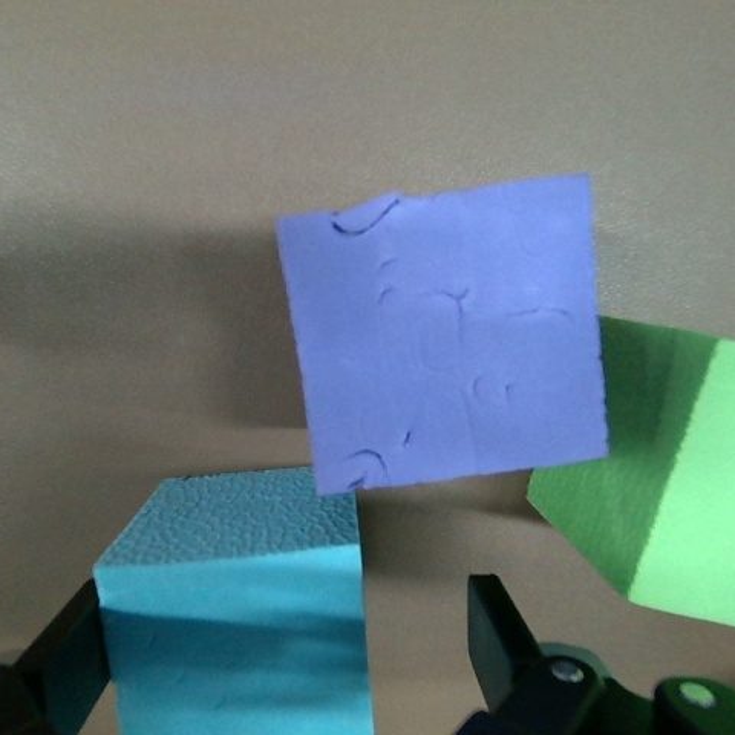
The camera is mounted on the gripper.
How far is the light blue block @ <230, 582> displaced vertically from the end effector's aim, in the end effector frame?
18 mm up in the tool frame.
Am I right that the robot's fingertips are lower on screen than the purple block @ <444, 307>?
Yes.
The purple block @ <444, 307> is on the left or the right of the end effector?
Right, I think.
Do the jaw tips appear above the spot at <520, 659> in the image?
Yes.
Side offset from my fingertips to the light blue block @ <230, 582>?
12 mm to the left, approximately.
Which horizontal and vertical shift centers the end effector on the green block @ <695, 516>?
About 87 mm to the right and 33 mm up.
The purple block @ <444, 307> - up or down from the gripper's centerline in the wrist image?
Up, in the camera frame.
